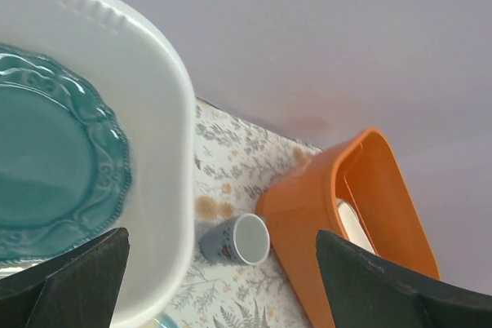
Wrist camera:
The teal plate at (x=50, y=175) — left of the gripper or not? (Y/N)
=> Y
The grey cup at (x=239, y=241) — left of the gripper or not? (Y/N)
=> N
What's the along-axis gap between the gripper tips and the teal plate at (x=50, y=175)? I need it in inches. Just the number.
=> 5.2
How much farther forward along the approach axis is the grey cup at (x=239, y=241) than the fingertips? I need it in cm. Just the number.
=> 14.7
